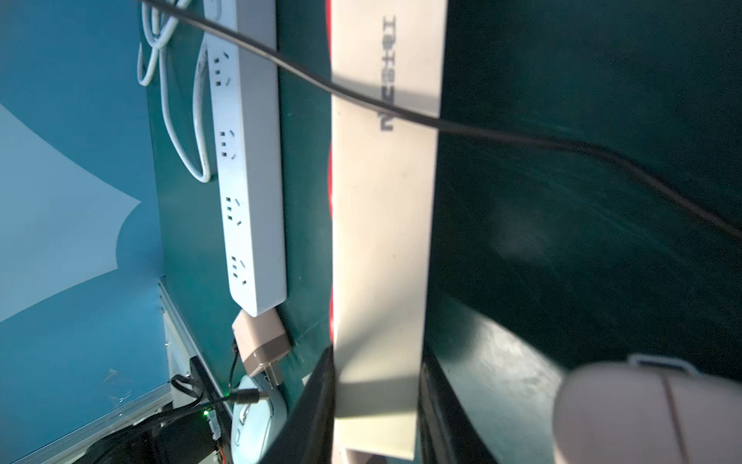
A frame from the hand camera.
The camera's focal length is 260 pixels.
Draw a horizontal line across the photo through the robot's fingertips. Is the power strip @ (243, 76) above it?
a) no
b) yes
b) yes
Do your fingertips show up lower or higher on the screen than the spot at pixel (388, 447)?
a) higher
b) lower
a) higher
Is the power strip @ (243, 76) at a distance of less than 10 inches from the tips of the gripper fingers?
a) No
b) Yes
b) Yes
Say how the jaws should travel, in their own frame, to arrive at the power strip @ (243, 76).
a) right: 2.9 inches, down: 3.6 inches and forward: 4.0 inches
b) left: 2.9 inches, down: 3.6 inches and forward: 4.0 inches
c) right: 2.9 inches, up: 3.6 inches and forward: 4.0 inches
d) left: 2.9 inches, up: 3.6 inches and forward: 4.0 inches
d) left: 2.9 inches, up: 3.6 inches and forward: 4.0 inches
